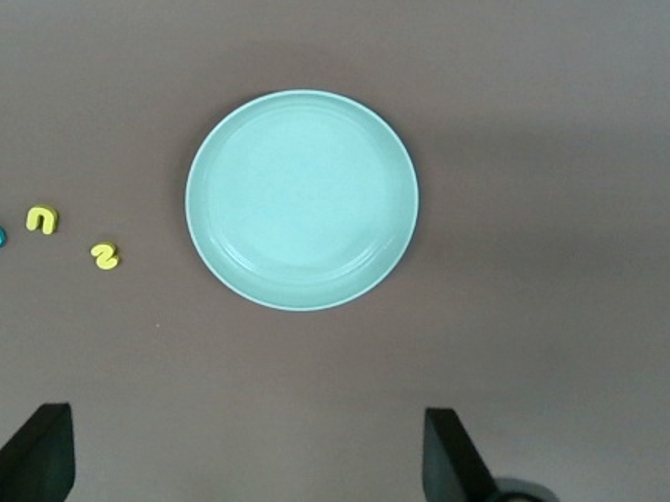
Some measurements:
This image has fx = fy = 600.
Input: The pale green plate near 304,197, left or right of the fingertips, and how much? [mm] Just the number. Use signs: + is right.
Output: +24
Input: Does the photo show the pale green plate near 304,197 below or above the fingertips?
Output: above
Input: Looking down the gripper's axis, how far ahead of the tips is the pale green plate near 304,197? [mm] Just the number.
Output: 370
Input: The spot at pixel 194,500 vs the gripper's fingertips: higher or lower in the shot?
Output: lower
